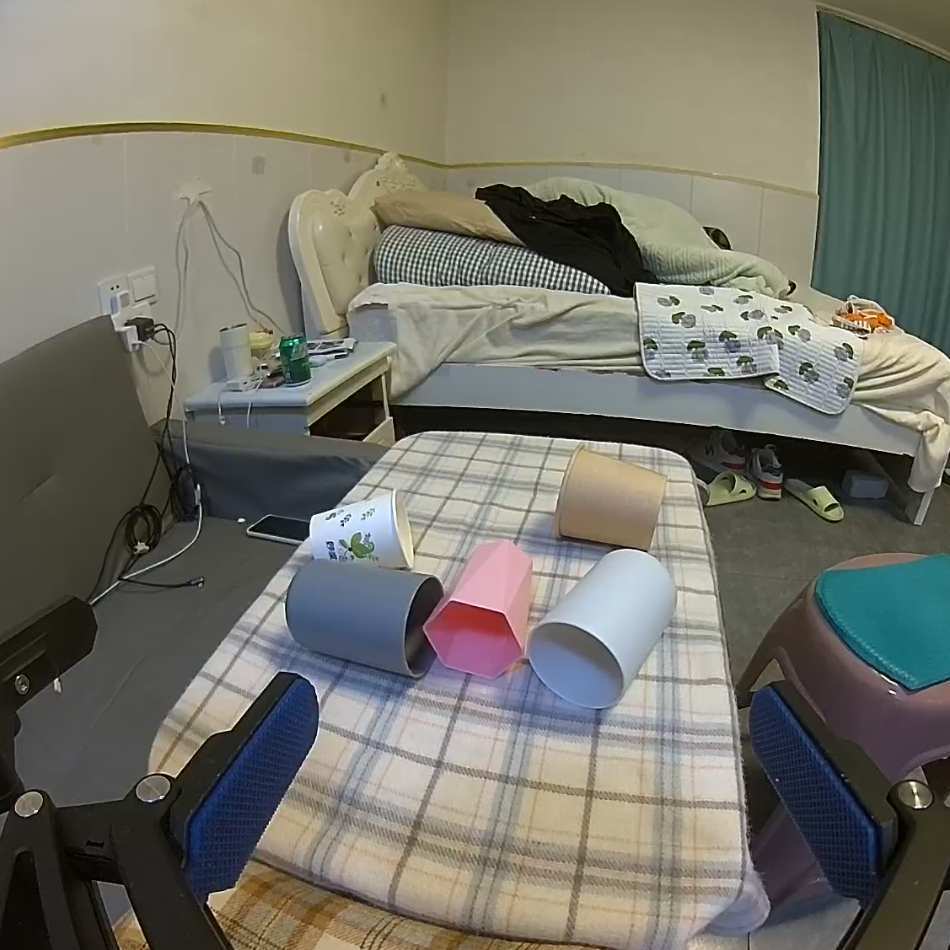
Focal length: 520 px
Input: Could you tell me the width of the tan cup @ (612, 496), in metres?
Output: 0.088 metres
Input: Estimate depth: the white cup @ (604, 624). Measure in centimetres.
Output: 30.8 centimetres
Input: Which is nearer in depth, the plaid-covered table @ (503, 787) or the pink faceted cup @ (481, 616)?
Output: the plaid-covered table
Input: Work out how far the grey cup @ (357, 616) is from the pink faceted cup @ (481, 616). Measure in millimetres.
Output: 82 millimetres
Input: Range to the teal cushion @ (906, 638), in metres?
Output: 0.432 metres
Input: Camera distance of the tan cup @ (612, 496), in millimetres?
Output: 449 millimetres
